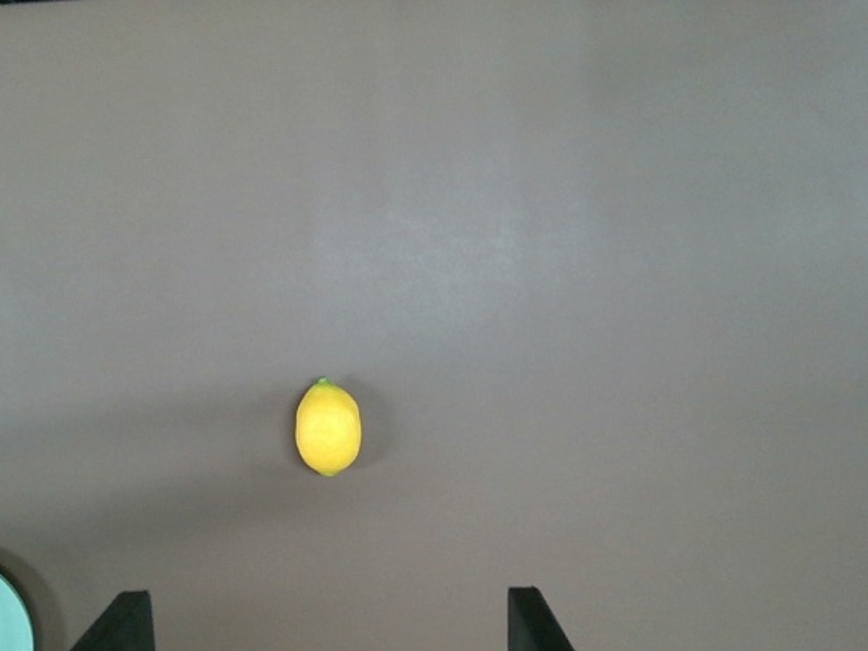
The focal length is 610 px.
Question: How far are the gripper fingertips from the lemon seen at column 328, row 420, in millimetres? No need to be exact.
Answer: about 387 millimetres

